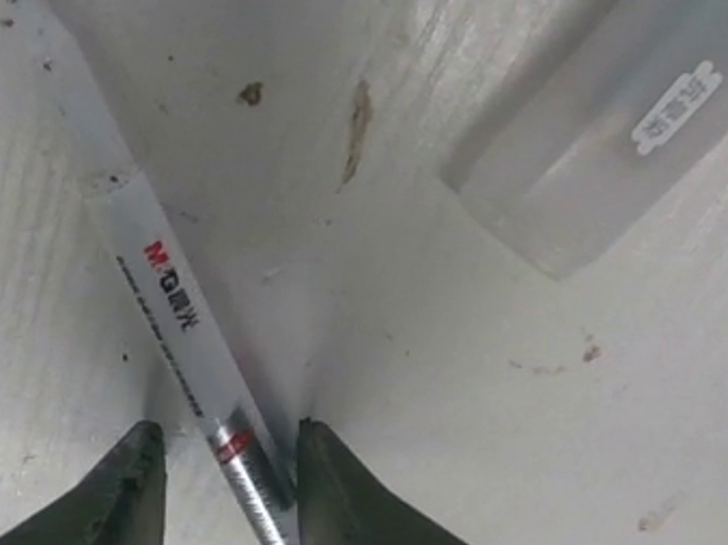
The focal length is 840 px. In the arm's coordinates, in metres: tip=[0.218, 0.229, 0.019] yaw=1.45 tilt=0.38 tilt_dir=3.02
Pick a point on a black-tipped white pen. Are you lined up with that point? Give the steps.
Black-tipped white pen: at (130, 218)
Going straight down, the gripper lands at: (232, 436)
Gap right in the picture: about -0.015 m
Gap up in the picture: about 0.041 m
Picture right, in the arm's axes = (cos(yaw), sin(yaw)) = (cos(1.45), sin(1.45)) = (0.121, 0.993)
Picture up, in the arm's axes = (-sin(yaw), cos(yaw)) = (-0.993, 0.121)
Move = gap right * picture right + gap up * picture up = -0.015 * (0.121, 0.993) + 0.041 * (-0.993, 0.121) = (-0.043, -0.010) m
Goal = tip + move = (0.218, 0.229) + (-0.043, -0.010) = (0.175, 0.219) m
Distance to move = sqrt((-0.043)^2 + (-0.010)^2) = 0.044 m
Lined up (within 0.02 m)? 0.044 >= 0.02, so no
